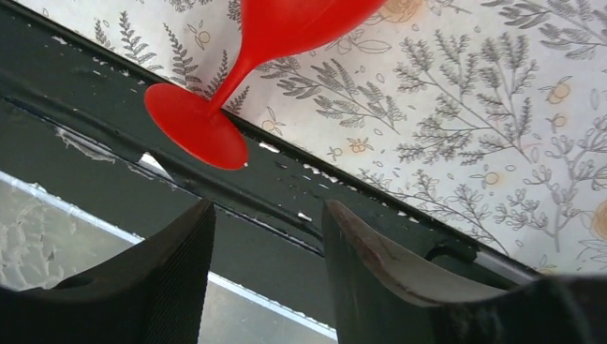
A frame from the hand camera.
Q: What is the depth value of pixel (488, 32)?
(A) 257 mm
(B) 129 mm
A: (A) 257 mm
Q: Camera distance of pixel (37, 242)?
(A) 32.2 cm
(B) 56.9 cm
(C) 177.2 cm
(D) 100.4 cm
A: (A) 32.2 cm
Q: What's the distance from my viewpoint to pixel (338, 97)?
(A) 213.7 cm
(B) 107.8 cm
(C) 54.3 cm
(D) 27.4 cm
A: (D) 27.4 cm
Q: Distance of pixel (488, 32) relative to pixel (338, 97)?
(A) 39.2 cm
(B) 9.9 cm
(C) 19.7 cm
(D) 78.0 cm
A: (B) 9.9 cm
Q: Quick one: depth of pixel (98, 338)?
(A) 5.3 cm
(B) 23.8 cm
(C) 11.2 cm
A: (A) 5.3 cm
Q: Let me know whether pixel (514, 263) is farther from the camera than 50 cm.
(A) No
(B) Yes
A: (A) No
